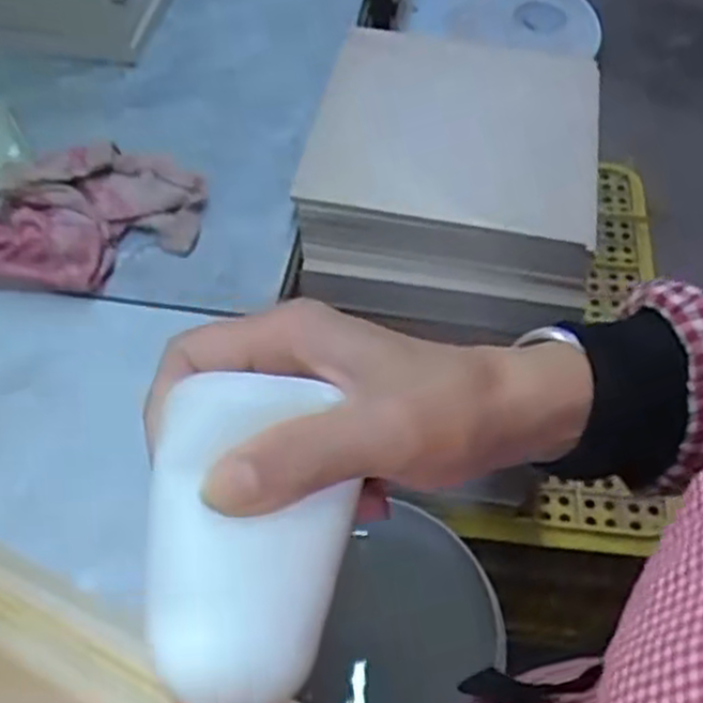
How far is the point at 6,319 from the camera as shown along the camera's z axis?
50.2 cm

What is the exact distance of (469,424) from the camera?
27.1 centimetres

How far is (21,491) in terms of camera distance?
43.5cm

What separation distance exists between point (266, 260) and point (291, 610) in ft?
1.014

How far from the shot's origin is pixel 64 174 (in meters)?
0.539

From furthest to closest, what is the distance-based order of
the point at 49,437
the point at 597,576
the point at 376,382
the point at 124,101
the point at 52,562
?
the point at 597,576 > the point at 124,101 > the point at 49,437 > the point at 52,562 > the point at 376,382

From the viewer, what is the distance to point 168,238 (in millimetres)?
537

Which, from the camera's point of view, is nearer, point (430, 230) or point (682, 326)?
point (682, 326)

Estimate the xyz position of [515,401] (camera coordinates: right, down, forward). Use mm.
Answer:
(57, 18, 291)

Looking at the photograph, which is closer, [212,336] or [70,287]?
[212,336]

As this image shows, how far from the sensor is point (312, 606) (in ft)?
0.852

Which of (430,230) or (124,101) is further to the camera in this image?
(124,101)

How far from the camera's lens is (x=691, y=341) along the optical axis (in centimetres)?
31.8

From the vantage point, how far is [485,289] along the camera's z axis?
1.818ft

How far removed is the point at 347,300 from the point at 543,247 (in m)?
0.136

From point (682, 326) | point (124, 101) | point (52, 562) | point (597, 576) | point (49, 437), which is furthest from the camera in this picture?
point (597, 576)

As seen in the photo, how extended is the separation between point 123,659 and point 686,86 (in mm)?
1608

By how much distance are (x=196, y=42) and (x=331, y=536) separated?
542 millimetres

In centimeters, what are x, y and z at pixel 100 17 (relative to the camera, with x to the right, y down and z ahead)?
(-18.5, -24.7, 62.6)

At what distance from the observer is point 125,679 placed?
36.9 cm

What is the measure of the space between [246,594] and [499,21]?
1.170 metres

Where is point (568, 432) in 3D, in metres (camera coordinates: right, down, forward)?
(0.082, 0.031, 0.315)

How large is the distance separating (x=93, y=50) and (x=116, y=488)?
1.211ft
